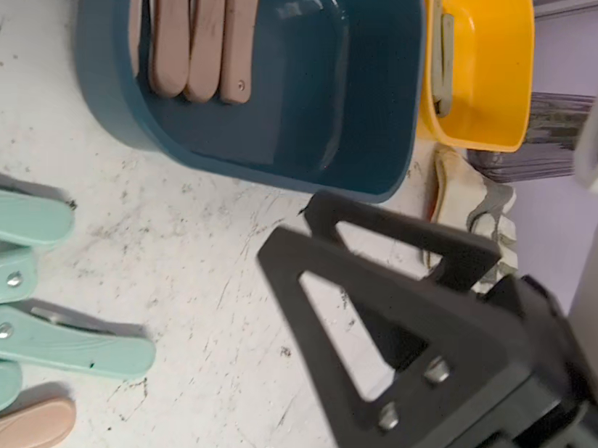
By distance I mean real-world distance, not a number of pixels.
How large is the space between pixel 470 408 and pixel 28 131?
0.684 feet

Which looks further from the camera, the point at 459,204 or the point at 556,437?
the point at 459,204

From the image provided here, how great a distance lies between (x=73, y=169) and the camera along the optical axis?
9.26 inches

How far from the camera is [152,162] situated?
10.66 inches

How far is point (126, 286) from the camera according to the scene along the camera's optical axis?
265 millimetres

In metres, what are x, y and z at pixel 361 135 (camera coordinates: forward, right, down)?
(0.384, 0.045, -0.064)

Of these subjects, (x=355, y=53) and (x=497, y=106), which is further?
(x=497, y=106)

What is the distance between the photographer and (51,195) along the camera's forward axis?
0.227m

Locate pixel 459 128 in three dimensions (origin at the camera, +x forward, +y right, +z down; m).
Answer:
(0.550, 0.167, -0.097)

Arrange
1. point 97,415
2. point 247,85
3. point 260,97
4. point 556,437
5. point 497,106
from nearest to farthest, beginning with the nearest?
1. point 556,437
2. point 97,415
3. point 247,85
4. point 260,97
5. point 497,106

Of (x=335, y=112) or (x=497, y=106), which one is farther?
(x=497, y=106)

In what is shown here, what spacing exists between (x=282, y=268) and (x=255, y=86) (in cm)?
19.1

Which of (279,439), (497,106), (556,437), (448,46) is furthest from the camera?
(497,106)

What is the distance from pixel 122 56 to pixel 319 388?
136 millimetres

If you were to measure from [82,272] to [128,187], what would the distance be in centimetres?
5.0

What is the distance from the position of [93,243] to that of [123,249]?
0.74 inches

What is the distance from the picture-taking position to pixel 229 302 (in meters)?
0.327

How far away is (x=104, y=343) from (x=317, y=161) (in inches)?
8.10

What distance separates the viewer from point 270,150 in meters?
0.342

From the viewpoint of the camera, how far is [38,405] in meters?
0.223

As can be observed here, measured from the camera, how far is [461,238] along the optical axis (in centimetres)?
20.8

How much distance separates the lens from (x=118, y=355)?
0.253 metres

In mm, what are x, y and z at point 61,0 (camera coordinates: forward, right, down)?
(223, -116, -102)
